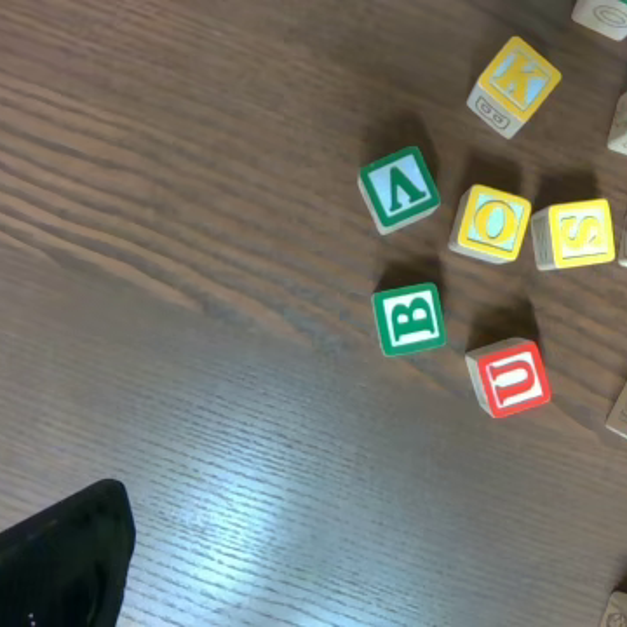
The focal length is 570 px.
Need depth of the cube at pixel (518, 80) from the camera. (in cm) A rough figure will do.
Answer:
Approximately 26 cm
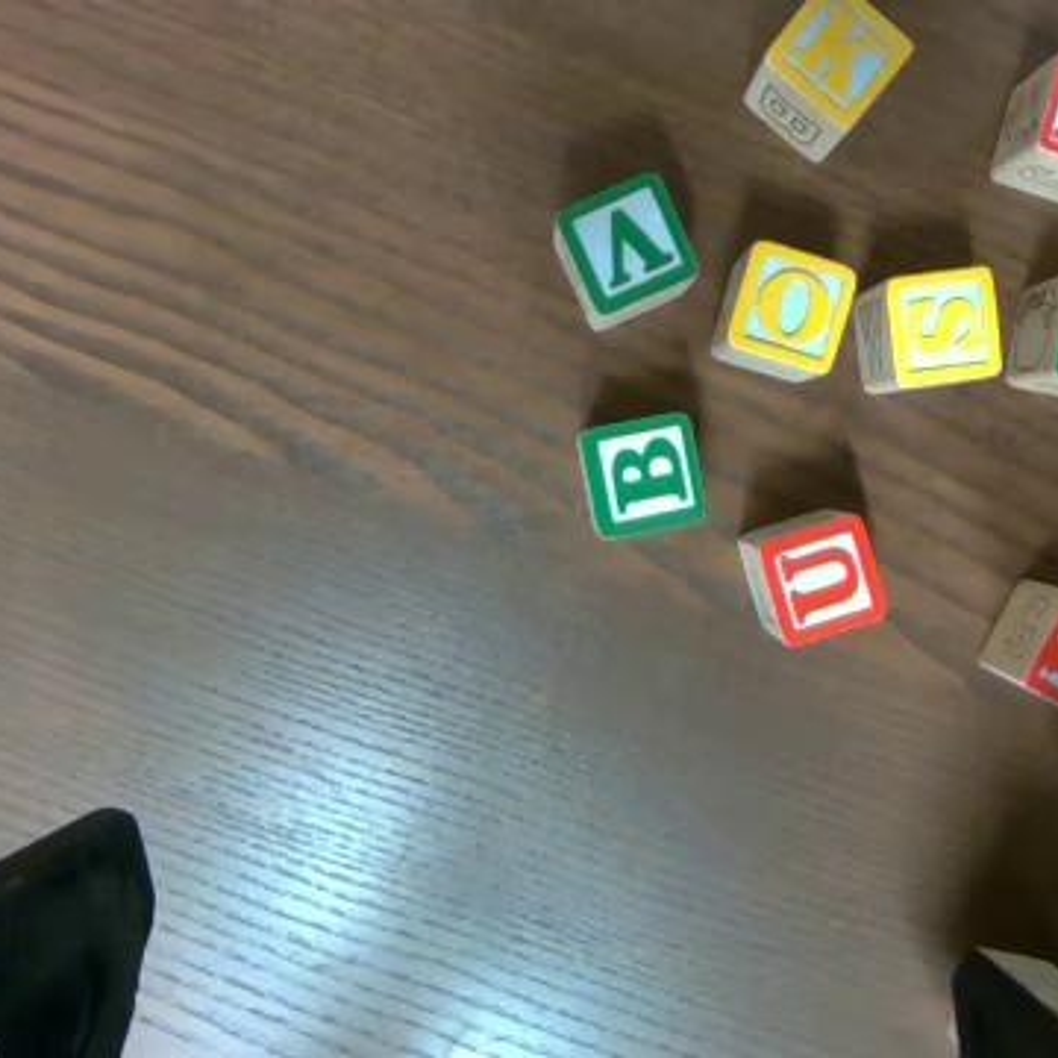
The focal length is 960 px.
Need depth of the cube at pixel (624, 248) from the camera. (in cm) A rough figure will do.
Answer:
Approximately 25 cm
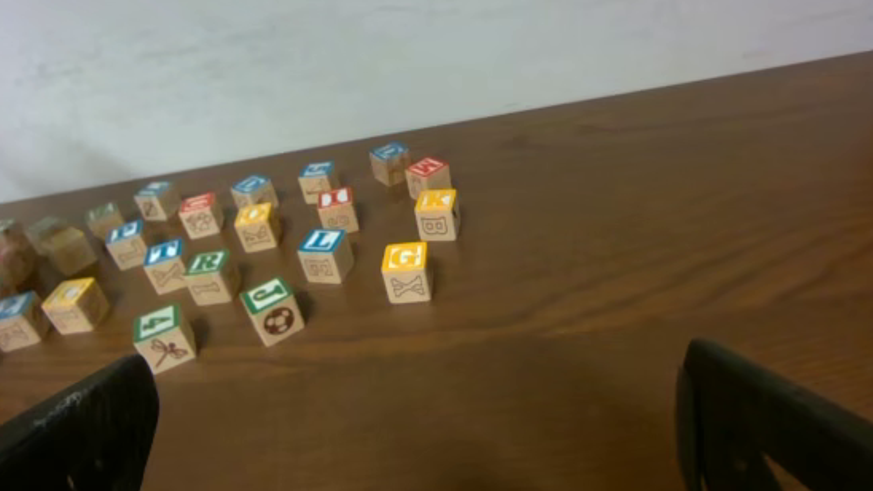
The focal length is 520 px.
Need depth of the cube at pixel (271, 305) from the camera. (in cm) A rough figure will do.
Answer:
Approximately 34 cm
